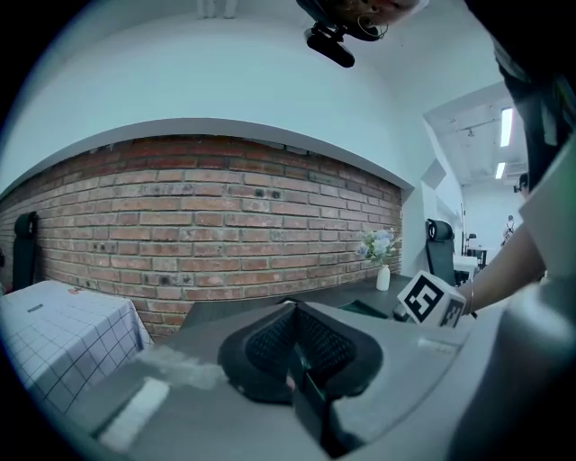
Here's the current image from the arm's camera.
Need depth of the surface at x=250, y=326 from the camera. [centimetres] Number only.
6.7
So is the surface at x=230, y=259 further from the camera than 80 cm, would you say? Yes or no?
no
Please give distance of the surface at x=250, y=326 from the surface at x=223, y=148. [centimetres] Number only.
62.8
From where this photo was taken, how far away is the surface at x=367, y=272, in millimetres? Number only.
763
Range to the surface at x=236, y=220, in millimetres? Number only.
501
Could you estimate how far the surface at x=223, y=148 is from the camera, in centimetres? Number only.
47.2
